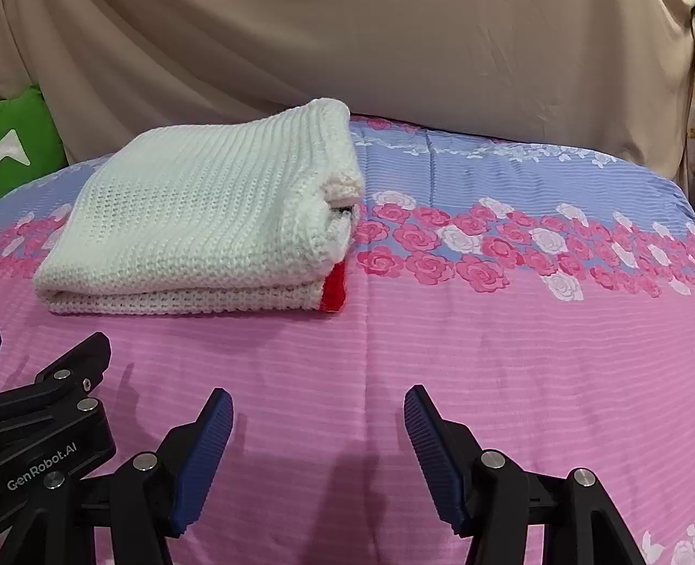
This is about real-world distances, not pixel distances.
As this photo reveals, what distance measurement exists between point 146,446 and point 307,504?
0.076 meters

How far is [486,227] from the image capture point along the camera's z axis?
25.5cm

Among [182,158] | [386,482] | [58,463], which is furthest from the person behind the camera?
[182,158]

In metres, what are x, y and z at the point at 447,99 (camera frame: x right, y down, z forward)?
(0.148, -0.265, 0.413)

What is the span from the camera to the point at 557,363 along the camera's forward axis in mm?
157

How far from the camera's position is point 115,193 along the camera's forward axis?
0.194 m

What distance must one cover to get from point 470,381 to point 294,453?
90mm

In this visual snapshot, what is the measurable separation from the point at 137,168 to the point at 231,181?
9.8cm

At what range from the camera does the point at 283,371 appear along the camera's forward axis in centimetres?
15.4

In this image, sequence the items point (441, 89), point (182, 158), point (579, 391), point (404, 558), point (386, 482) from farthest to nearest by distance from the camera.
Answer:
point (441, 89) > point (182, 158) > point (579, 391) > point (386, 482) > point (404, 558)

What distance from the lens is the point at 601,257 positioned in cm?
23.5

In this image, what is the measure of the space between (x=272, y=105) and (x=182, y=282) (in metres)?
0.424

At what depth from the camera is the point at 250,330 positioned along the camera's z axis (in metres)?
0.174

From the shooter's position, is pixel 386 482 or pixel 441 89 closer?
pixel 386 482

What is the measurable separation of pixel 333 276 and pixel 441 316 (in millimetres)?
66

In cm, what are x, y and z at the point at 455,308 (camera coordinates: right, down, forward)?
(6.4, 1.5, 18.8)

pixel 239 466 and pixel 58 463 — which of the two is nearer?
pixel 58 463

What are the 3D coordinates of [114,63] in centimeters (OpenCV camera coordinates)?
(-38.3, -39.3, 37.1)

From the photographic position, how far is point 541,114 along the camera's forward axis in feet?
1.291

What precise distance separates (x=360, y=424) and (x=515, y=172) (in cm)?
33.7

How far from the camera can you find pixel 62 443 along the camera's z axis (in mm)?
58

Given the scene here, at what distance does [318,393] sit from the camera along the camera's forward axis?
0.478ft

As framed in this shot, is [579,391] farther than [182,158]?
No
